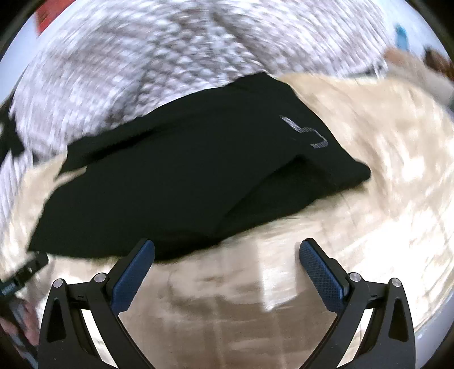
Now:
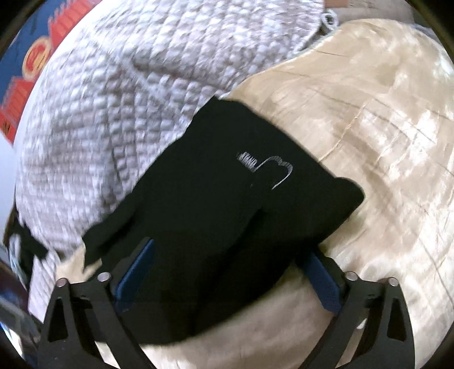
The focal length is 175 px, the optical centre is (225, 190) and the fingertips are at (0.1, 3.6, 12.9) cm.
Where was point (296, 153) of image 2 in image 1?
[328, 134]
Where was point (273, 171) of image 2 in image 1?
[313, 137]
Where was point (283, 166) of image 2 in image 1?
[320, 136]
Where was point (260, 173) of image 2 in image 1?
[302, 134]
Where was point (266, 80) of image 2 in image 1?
[312, 81]
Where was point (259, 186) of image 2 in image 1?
[300, 140]
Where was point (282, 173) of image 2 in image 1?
[318, 140]
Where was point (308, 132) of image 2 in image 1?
[337, 127]
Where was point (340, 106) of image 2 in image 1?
[363, 124]
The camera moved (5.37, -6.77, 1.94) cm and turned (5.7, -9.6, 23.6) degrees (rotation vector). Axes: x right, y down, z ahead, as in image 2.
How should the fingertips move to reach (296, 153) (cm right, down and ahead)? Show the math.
In image 1: (328, 134)
Lens distortion: too large to triangulate
Estimated depth ~ 14.0 cm
Right of the camera ~ 6.1 cm
Down from the camera ~ -3.1 cm
Offset = (right, down, depth) - fingertips = (6.1, -3.1, 14.0) - (0.1, 3.6, 12.9) = (6.0, -6.7, 1.1) cm
Between the fingers? no
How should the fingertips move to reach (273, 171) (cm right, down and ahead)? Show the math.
In image 1: (313, 137)
Lens distortion: too large to triangulate
Estimated depth ~ 14.2 cm
Right of the camera = (x - centre x) * depth / focal length = (273 - 225) * 14.2 / 175 = 3.9 cm
Down from the camera = (y - centre y) * depth / focal length = (171 - 190) * 14.2 / 175 = -1.5 cm
Offset = (right, down, depth) - fingertips = (3.9, -1.5, 14.2) - (0.1, 3.6, 12.9) = (3.8, -5.1, 1.3) cm
Between the fingers? no
